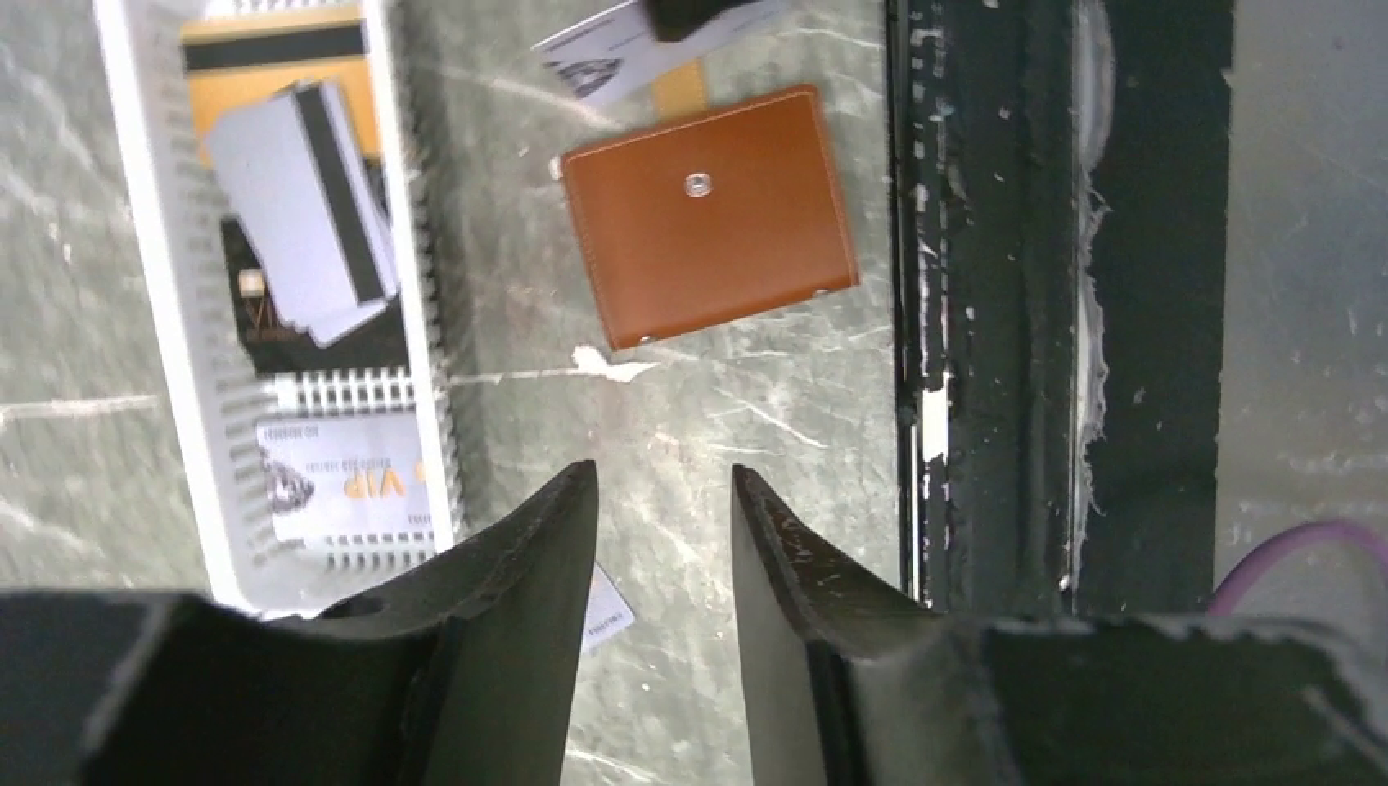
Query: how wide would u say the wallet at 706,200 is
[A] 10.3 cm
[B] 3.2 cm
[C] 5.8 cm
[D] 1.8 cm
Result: [A]
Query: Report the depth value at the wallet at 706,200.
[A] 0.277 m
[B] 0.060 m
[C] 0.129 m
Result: [A]
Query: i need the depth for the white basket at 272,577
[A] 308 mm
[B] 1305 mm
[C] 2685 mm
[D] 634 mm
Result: [A]
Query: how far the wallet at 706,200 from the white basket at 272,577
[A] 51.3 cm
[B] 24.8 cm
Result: [B]
